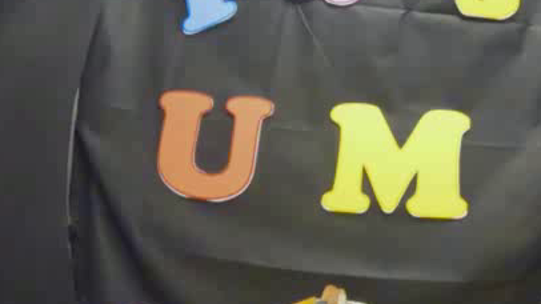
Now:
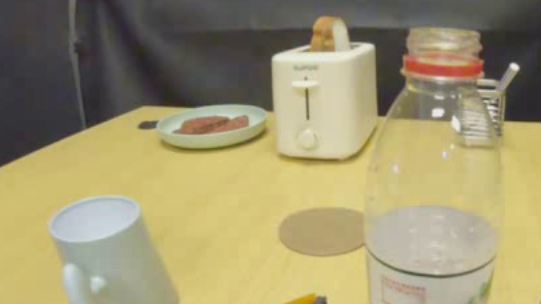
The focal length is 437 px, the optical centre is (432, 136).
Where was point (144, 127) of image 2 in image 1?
out of view
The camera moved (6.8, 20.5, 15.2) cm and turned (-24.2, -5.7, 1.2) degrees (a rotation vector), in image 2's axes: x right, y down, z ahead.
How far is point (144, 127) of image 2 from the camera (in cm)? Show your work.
Match in image 1: out of view, so can't triangulate
Estimated depth ≈ 75.1 cm
